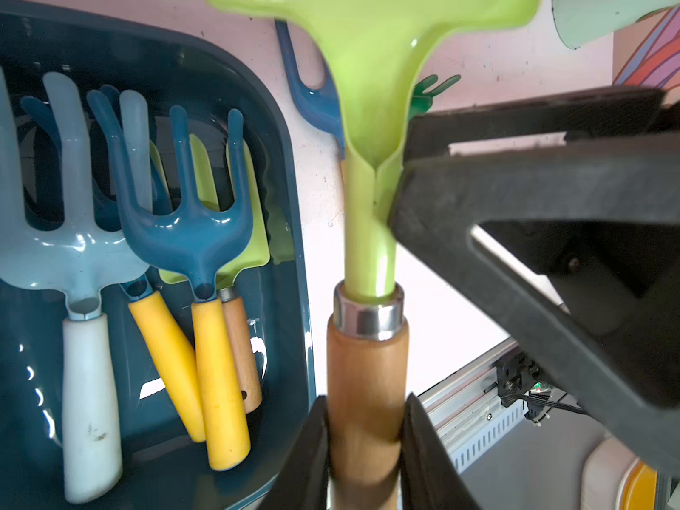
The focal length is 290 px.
**Estimate the distance from the camera to the spot at pixel x=316, y=418. Tell me briefly.**
8.2 cm from the camera.

**How far is the spot at pixel x=110, y=447 from where the picture was taken? Tell me briefly.**
Somewhere near 18.3 cm.

**I'd like the distance from the camera to the spot at pixel x=352, y=446. Tell me briefly.**
The depth is 7.6 cm.

**Of the spot at pixel x=416, y=406 and the spot at pixel x=270, y=434, which one is farther from the camera? Tell me briefly.**
The farther one is the spot at pixel x=270, y=434.

